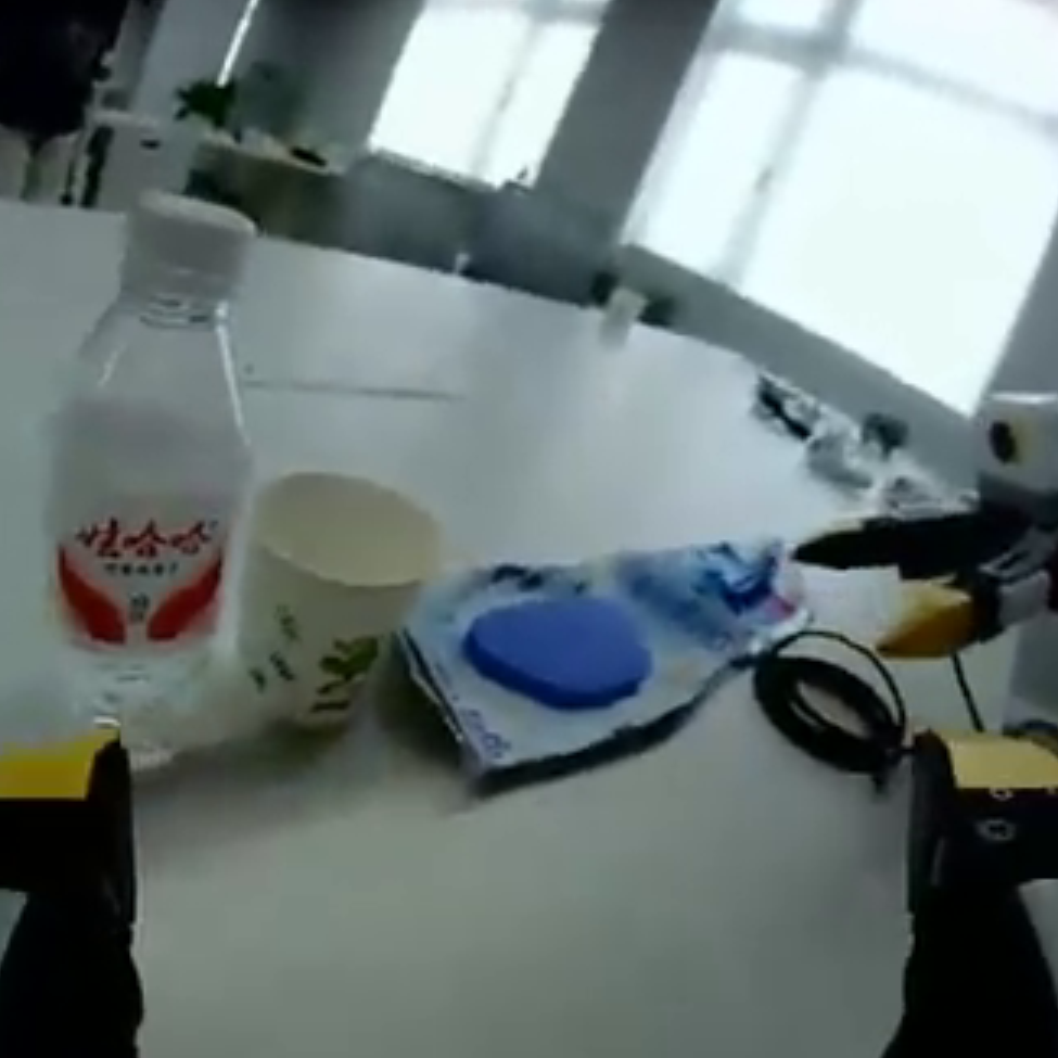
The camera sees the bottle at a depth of 0.148 m.
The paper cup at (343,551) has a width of 0.054 m.
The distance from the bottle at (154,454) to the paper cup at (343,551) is 0.124 m.
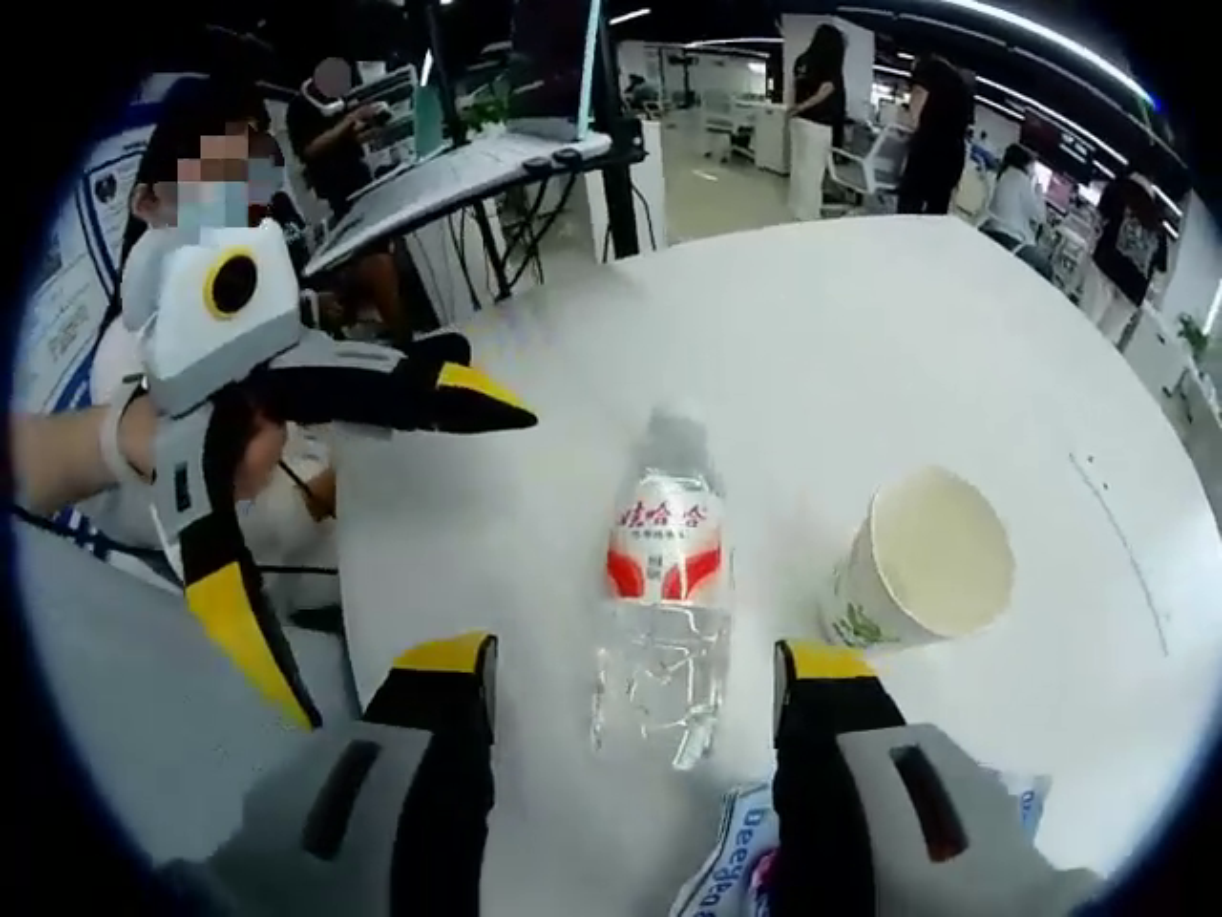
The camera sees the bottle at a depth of 0.135 m.
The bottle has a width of 0.046 m.
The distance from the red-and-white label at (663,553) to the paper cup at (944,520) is 0.117 m.
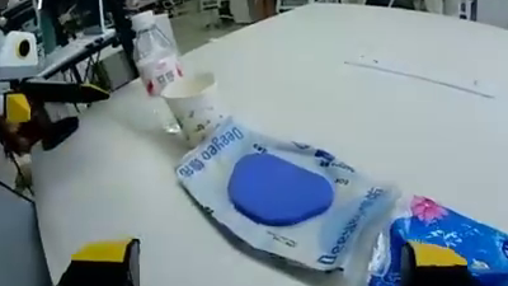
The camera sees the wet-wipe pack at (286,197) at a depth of 0.236 m.
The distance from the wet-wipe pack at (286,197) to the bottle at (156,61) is 0.237 m.
